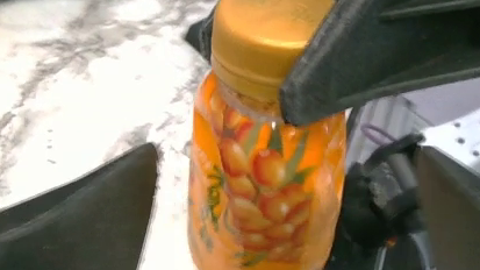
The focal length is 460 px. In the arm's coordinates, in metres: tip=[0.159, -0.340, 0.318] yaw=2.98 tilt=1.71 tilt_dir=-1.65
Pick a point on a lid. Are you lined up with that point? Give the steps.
Lid: at (266, 20)
Where the gripper would land if it went straight down: (287, 156)
Offset right in the image ≈ -0.024 m
Offset up in the image ≈ 0.016 m
Image right, in the arm's axes = (cos(yaw), sin(yaw)) = (cos(2.98), sin(2.98)) = (-0.987, 0.161)
Image up, in the arm's axes = (-sin(yaw), cos(yaw)) = (-0.161, -0.987)
Move = offset right × image right + offset up × image up = -0.024 × (-0.987, 0.161) + 0.016 × (-0.161, -0.987) = (0.021, -0.020) m
Goal = tip + move = (0.159, -0.340) + (0.021, -0.020) = (0.180, -0.360) m
Distance to move = √(0.021² + (-0.020)²) = 0.029 m
Lined up (within 0.02 m)? 0.029 ≥ 0.02, so no
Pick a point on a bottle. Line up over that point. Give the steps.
Bottle: at (266, 177)
Where the gripper would land if it went straight down: (287, 156)
Offset right in the image ≈ -0.004 m
Offset up in the image ≈ -0.007 m
Image right, in the arm's axes = (cos(yaw), sin(yaw)) = (cos(2.98), sin(2.98)) = (-0.987, 0.161)
Image up, in the arm's axes = (-sin(yaw), cos(yaw)) = (-0.161, -0.987)
Move = offset right × image right + offset up × image up = -0.004 × (-0.987, 0.161) + (-0.007) × (-0.161, -0.987) = (0.005, 0.006) m
Goal = tip + move = (0.159, -0.340) + (0.005, 0.006) = (0.164, -0.334) m
Distance to move = √(0.005² + 0.006²) = 0.008 m
Lined up to begin with (within 0.02 m)? 0.008 < 0.02, so yes
